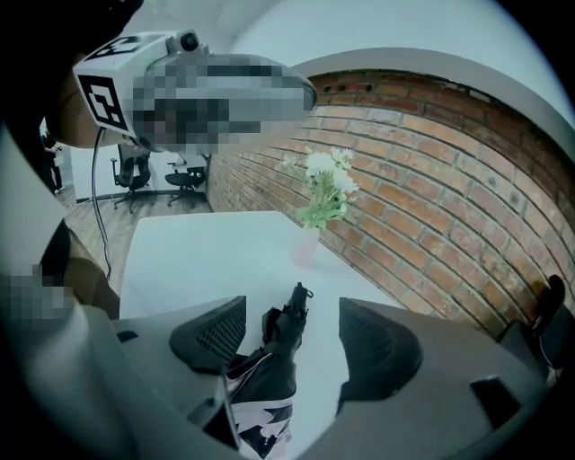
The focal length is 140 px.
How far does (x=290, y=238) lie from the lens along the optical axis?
19.63 inches

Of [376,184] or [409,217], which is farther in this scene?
[376,184]

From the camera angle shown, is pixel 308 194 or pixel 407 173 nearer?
pixel 407 173

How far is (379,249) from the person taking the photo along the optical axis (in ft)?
1.236

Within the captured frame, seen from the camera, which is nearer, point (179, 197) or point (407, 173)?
point (407, 173)

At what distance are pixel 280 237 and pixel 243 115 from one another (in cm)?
42.2

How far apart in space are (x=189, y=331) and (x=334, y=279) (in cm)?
38.6

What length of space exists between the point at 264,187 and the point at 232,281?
62.8 cm

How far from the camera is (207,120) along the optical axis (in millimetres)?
79

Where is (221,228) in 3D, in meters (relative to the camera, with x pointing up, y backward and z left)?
(0.006, -0.421, 0.223)

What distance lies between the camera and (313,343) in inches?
7.99

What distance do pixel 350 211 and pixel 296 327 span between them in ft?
1.270

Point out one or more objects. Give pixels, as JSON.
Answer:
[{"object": "folded umbrella", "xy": [269, 388]}]

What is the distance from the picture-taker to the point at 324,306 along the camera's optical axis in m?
0.283

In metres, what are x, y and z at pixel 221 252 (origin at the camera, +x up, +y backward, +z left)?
(-0.059, -0.333, 0.178)

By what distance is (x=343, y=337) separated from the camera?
0.077m

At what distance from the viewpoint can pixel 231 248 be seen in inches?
14.15

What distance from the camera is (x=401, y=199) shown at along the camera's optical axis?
317 millimetres
